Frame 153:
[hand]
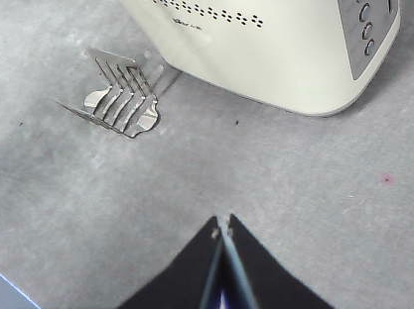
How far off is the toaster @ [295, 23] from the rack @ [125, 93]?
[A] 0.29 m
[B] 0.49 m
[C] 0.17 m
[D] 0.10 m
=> A
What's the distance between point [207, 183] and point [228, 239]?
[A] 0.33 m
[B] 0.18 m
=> A
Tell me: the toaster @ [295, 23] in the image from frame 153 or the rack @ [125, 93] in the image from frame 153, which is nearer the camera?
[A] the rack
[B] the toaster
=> B
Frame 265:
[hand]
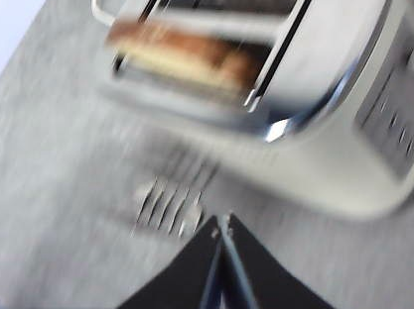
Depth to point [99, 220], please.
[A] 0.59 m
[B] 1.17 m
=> A
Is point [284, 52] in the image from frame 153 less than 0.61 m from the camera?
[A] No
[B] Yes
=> B
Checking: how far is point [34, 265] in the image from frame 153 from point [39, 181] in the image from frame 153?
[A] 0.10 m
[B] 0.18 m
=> A
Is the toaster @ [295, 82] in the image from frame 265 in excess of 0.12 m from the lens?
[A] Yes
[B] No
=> A
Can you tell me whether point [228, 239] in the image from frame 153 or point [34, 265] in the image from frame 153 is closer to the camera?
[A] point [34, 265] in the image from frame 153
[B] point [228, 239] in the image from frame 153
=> B
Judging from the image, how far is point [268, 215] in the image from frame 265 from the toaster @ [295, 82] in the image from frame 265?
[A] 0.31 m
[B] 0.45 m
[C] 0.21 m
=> C
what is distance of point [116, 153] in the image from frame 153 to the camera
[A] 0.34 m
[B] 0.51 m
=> B
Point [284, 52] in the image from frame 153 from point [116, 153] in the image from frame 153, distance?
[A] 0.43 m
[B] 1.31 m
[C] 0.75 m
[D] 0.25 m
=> D
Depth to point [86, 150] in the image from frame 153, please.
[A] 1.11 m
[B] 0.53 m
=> B
